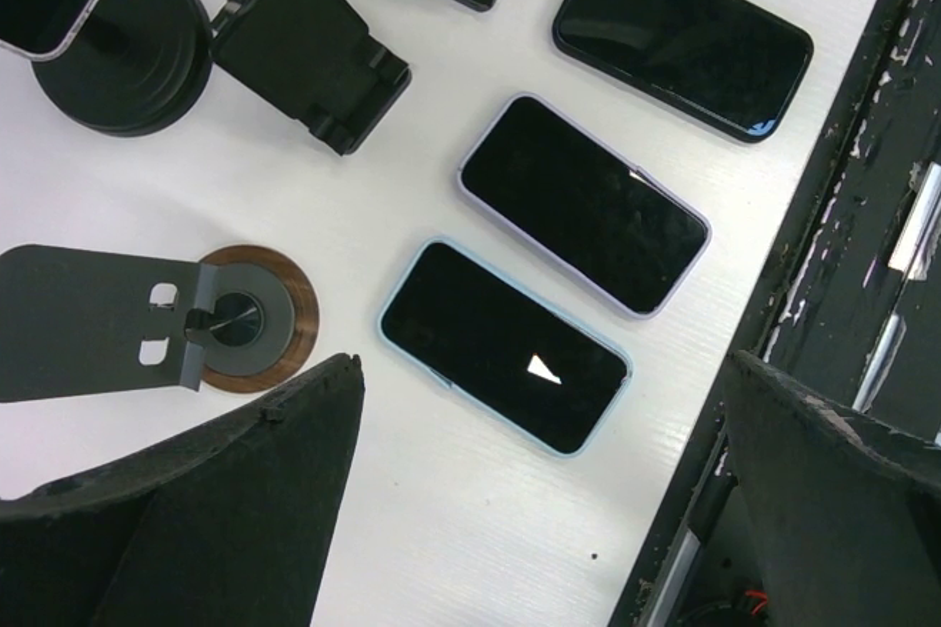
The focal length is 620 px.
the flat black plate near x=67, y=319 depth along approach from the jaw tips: 0.082 m
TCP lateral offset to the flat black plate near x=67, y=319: 0.210 m to the left
